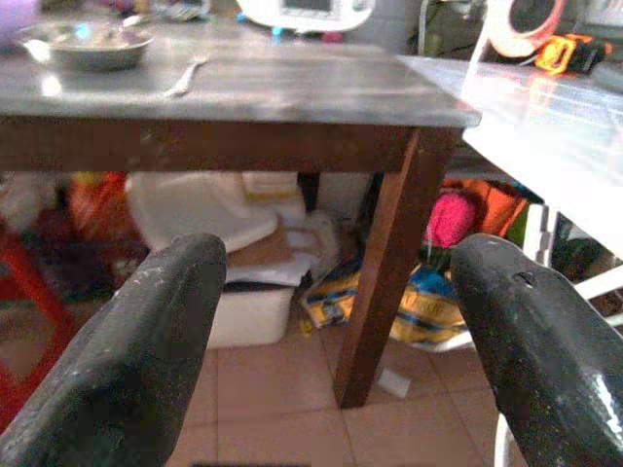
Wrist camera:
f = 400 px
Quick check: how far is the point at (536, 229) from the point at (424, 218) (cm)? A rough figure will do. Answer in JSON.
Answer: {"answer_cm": 23}
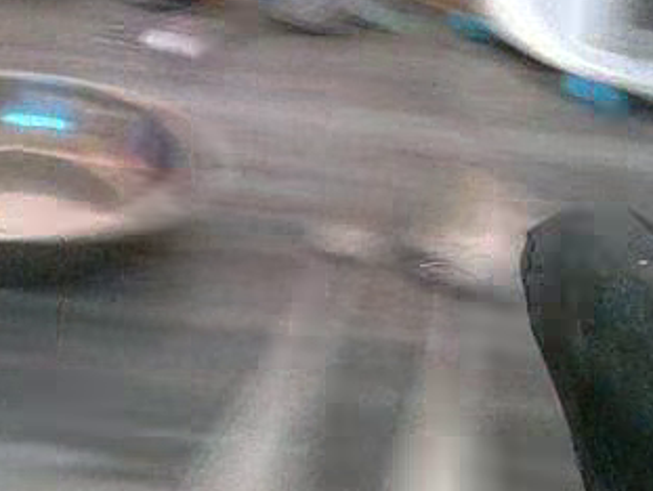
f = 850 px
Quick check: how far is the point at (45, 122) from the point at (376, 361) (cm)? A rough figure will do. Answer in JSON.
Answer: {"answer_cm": 14}
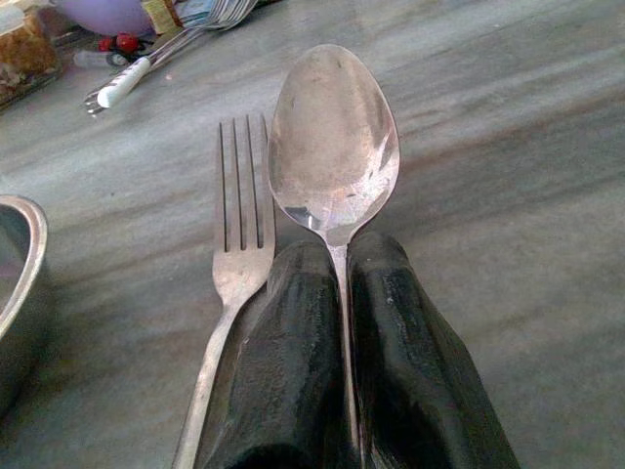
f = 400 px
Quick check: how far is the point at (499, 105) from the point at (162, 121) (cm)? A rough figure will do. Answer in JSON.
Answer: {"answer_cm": 17}
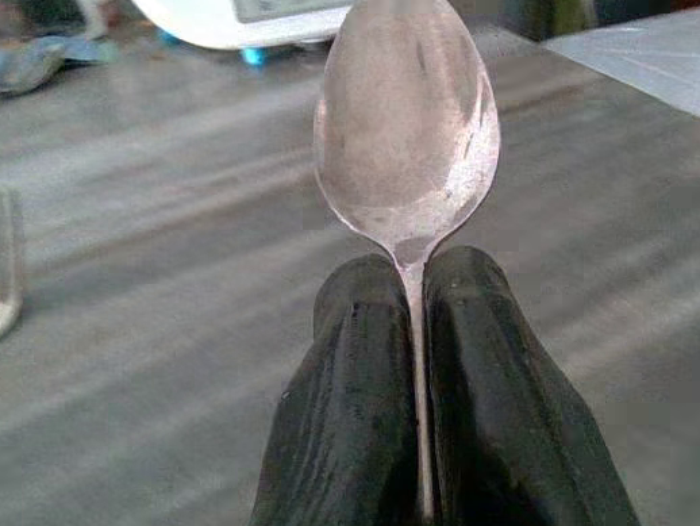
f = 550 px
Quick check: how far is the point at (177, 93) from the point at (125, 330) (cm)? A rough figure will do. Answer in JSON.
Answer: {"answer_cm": 23}
